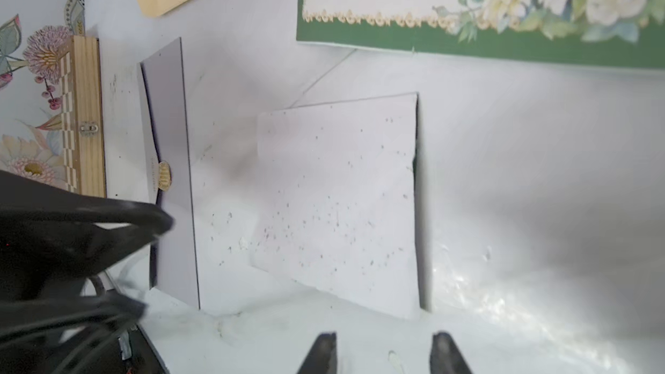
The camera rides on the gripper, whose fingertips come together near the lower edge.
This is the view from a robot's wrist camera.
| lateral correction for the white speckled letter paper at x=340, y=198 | left |
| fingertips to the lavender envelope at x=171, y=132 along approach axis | 0.24 metres |
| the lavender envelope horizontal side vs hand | left |
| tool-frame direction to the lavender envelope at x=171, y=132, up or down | down |
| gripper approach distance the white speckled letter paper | 0.09 metres |
